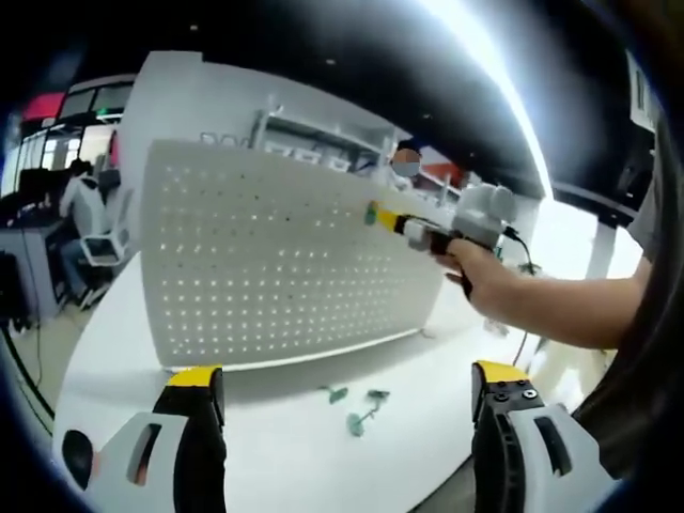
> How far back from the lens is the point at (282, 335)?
1.3 ft
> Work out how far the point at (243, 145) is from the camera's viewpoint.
7.4 ft
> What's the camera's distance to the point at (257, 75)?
6.3 ft
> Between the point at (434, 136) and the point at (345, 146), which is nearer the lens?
the point at (345, 146)
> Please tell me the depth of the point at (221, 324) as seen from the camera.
1.0 ft
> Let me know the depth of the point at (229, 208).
0.9 ft
